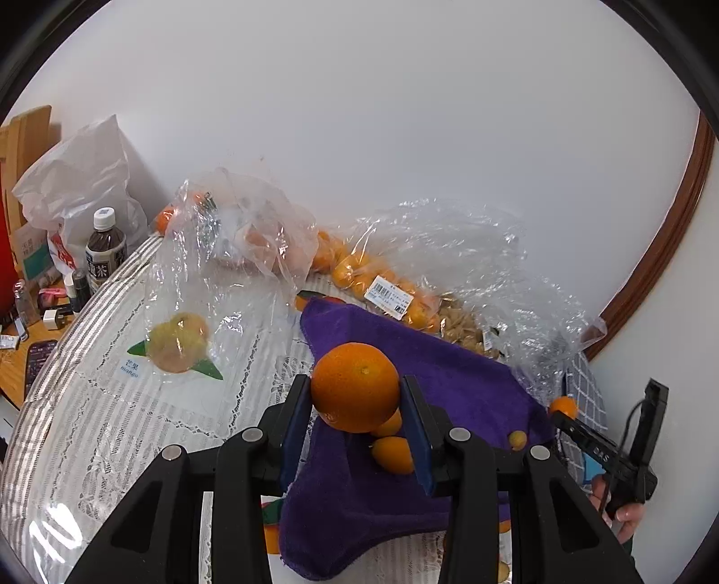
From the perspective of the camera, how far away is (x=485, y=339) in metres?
0.38

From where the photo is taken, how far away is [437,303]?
15.51 inches

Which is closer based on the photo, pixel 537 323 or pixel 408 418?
pixel 408 418

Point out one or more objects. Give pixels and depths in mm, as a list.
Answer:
- price label [389, 297]: 365 mm
- held orange [355, 387]: 107 mm
- small fruits [392, 453]: 198 mm

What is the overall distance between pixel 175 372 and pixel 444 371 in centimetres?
30.1

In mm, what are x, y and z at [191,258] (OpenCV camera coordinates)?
(-147, -48, 213)

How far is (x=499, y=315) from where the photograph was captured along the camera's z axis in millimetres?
383

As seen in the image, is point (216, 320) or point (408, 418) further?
point (216, 320)

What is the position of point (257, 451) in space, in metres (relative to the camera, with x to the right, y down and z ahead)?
(-0.029, 0.041, 0.071)

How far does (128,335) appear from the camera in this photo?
0.18 meters

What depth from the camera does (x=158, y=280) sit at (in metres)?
0.19

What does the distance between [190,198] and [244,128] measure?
0.566ft

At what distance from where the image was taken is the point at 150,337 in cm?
17.9

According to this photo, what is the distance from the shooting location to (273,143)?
0.34 m

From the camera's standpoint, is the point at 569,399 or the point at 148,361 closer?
the point at 148,361

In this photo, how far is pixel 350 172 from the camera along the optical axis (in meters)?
0.37

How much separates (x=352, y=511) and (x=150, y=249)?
13.21 inches

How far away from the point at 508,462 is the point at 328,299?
0.29 metres
